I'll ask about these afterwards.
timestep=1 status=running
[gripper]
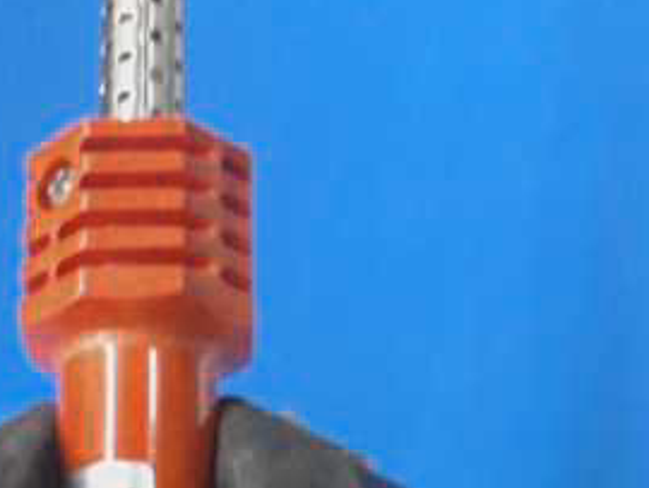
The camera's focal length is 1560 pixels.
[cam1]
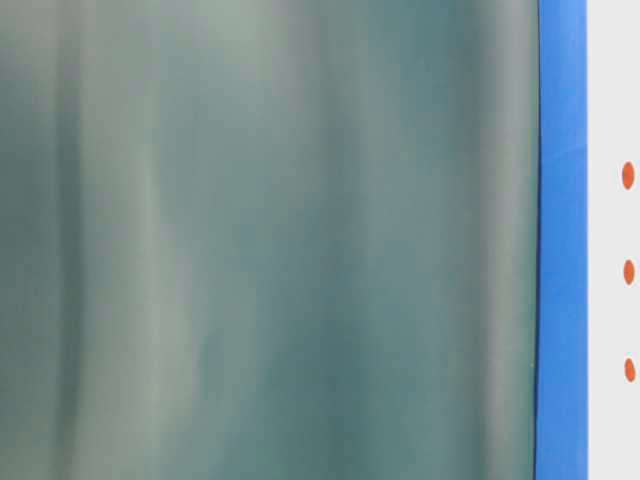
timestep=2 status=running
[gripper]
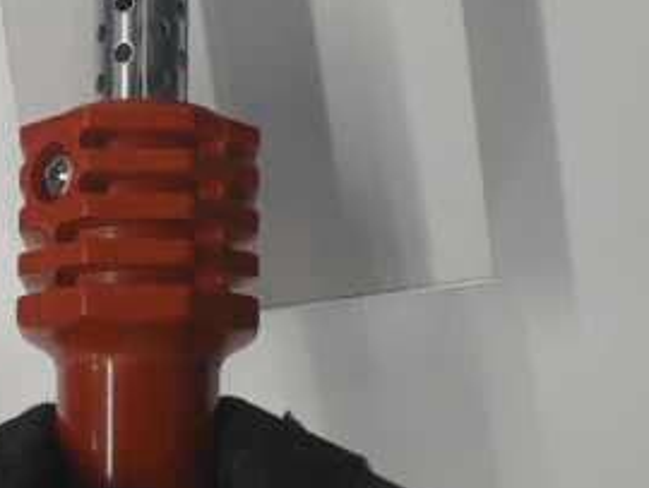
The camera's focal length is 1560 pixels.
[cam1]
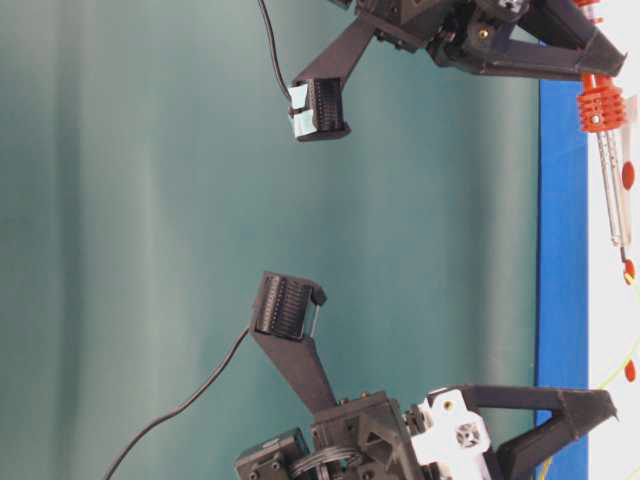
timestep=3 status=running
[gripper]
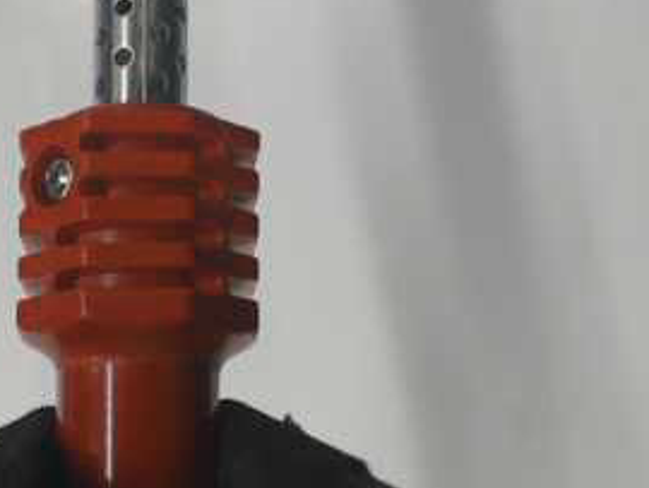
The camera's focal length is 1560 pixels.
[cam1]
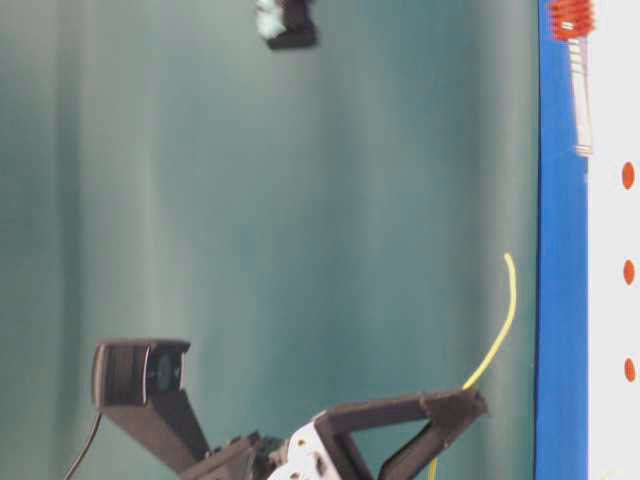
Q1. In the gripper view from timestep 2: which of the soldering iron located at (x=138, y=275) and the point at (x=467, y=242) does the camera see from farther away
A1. The point at (x=467, y=242).

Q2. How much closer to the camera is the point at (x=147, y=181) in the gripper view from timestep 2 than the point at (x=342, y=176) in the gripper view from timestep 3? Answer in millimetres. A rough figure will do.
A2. 81 mm.

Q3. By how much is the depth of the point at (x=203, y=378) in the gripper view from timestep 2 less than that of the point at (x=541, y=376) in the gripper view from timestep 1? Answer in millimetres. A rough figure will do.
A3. 102 mm.

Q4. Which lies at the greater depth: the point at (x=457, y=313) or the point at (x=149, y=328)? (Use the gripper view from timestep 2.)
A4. The point at (x=457, y=313).

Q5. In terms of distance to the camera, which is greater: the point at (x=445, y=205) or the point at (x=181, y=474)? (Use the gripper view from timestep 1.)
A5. The point at (x=445, y=205).

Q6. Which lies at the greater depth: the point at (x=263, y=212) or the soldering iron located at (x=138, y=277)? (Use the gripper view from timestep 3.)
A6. The point at (x=263, y=212).

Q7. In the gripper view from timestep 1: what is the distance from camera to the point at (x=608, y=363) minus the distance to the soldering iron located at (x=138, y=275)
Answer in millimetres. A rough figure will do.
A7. 108 mm.

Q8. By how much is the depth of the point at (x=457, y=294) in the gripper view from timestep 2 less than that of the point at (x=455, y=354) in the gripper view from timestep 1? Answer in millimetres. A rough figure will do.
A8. 46 mm.

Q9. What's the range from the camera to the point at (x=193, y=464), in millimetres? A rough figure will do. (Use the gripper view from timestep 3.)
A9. 149 mm.

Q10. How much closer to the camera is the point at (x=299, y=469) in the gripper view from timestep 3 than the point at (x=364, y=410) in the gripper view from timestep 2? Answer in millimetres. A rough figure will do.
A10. 84 mm.

